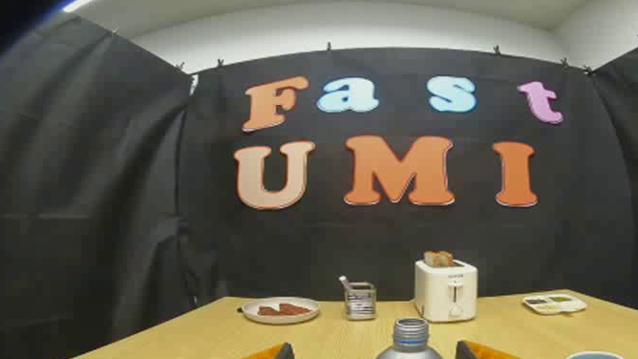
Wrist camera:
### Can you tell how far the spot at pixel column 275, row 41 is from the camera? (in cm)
122.8 cm.

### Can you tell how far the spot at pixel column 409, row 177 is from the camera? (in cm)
92.9 cm.

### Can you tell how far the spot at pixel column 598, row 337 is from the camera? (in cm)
31.2 cm.

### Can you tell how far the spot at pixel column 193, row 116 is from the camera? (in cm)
120.0 cm.

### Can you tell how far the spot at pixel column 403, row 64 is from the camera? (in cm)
101.4 cm.

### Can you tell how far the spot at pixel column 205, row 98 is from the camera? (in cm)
120.2 cm.

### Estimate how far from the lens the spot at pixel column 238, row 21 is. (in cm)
132.7 cm.

